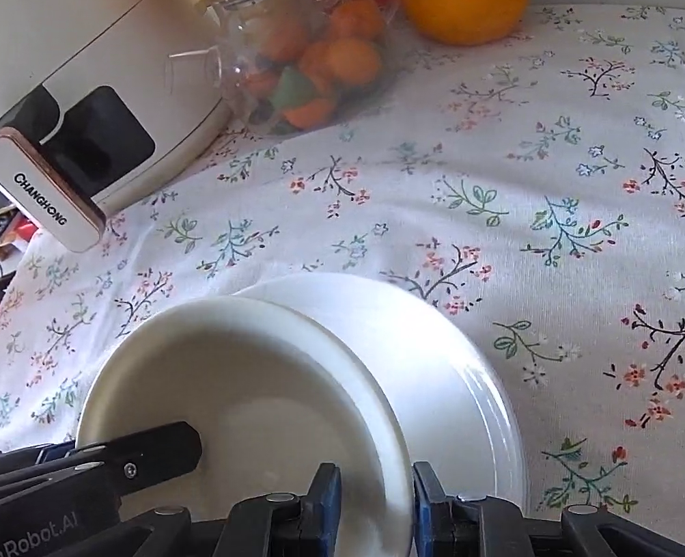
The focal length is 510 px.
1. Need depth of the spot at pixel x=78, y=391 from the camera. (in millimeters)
296 millimeters
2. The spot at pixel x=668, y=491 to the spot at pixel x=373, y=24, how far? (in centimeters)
34.5 centimeters
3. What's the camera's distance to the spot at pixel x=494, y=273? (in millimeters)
244 millimeters
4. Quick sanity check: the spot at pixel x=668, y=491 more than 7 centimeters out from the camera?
Yes
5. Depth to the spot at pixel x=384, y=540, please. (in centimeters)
11.0 centimeters
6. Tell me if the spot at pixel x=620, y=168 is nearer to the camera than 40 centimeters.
Yes
